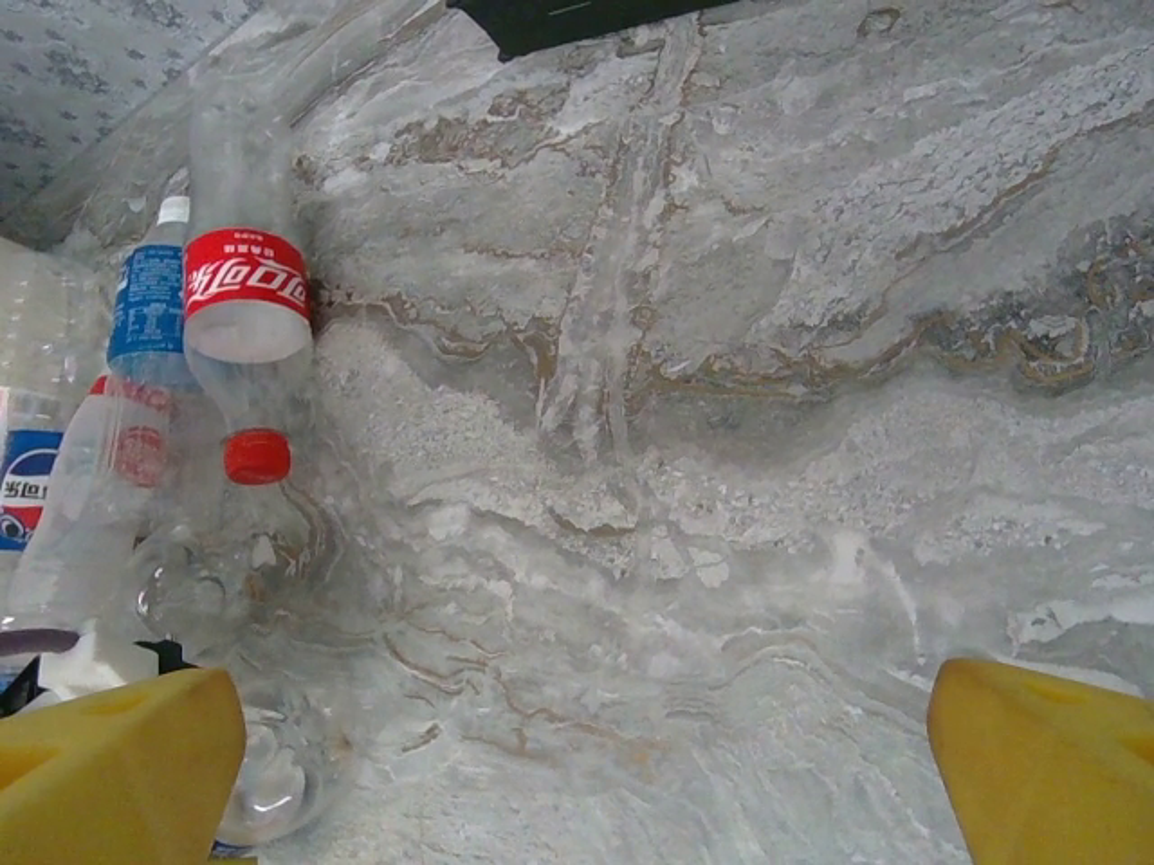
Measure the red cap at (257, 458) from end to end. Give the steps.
Real size ≈ 2.7 cm
Edges: (257, 429), (257, 483)
Size in pixels = 483 - 429 = 54 px
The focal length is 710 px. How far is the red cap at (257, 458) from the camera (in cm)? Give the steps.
Depth = focal length · real size / size in pixels = 710 · 2.7 / 54 = 35.5 cm
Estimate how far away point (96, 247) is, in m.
0.586
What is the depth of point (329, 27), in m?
0.462
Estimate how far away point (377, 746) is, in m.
0.308
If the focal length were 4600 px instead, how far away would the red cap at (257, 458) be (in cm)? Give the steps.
Depth = focal length · real size / size in pixels = 4600 · 2.7 / 54 = 230.0 cm
